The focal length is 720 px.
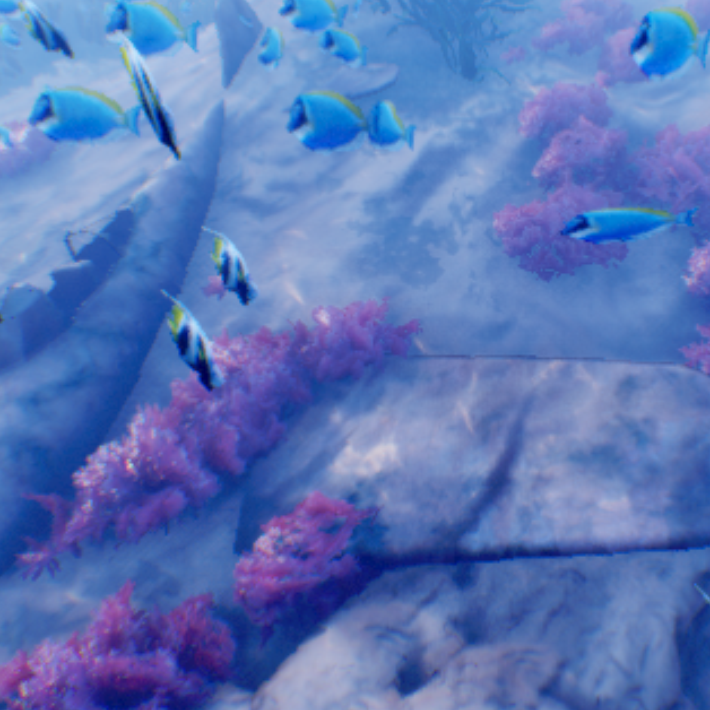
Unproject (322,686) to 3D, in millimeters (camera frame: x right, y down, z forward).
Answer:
(-162, 2143, 5212)

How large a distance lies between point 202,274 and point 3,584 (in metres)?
3.93

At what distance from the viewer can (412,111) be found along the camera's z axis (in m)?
10.3

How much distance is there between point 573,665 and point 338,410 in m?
3.10

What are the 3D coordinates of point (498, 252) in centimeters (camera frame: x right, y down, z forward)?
(181, -130, 878)

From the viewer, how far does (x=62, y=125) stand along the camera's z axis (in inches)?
214

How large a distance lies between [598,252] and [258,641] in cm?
552

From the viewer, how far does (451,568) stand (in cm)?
644

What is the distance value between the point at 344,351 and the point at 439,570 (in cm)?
245

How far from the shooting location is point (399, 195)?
9.40 m

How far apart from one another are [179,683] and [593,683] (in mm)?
2808

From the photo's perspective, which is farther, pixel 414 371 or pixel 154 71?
pixel 154 71

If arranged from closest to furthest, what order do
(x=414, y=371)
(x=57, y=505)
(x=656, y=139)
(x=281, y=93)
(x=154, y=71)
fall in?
(x=57, y=505) → (x=414, y=371) → (x=656, y=139) → (x=281, y=93) → (x=154, y=71)

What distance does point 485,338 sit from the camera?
321 inches

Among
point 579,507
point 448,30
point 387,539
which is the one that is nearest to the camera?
point 579,507

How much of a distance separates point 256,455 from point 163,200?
387cm

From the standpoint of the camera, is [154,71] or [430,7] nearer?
[430,7]

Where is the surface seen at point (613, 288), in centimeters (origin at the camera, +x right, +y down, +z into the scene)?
(316, -81, 839)

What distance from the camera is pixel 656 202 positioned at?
893cm

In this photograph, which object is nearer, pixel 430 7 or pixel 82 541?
pixel 82 541

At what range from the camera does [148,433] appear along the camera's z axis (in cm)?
660

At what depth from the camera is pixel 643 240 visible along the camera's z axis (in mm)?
8689

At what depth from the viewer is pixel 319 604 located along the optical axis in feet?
19.4
